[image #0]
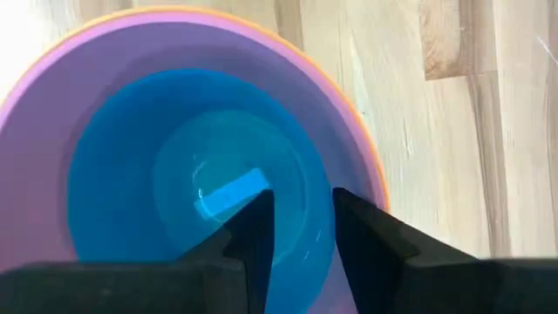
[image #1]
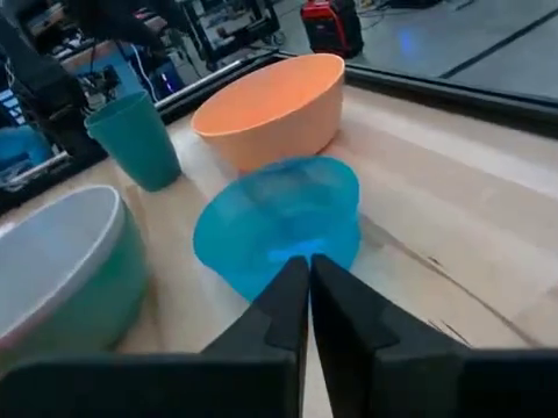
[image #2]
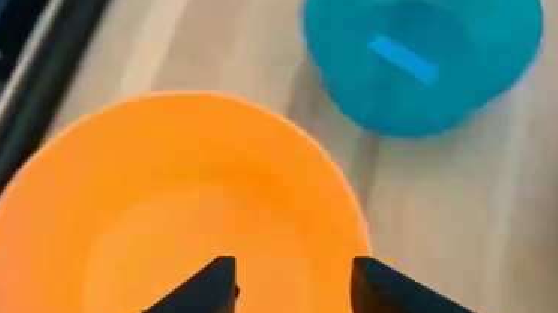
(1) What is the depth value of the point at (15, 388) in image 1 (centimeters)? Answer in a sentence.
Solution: Measured from the camera, the point at (15, 388) in image 1 is 3.4cm away.
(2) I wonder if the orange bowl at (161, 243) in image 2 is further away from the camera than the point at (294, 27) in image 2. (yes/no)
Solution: No
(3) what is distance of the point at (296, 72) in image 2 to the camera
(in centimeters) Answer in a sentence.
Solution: Measured from the camera, the point at (296, 72) in image 2 is 30.4cm away.
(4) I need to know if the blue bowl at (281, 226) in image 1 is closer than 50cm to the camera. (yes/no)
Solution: Yes
